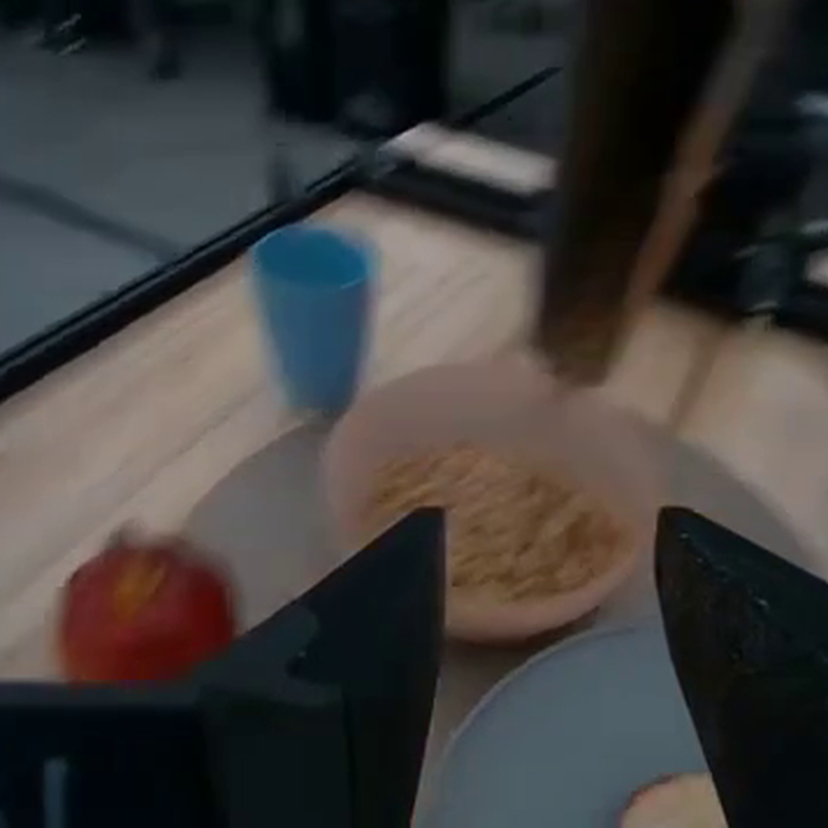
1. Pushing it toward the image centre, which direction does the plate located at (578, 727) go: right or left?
left
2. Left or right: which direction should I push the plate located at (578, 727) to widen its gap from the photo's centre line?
right
